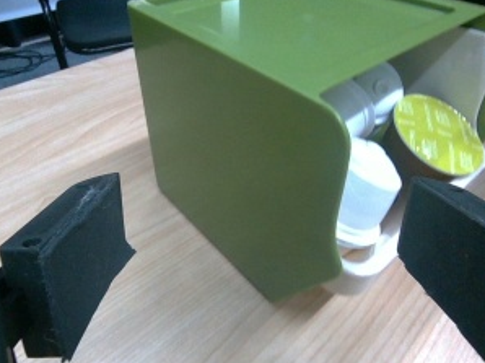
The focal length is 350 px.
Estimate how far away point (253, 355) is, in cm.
17.8
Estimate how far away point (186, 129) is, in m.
0.187
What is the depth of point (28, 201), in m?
0.252
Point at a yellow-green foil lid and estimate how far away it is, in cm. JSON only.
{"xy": [436, 132], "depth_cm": 18.6}
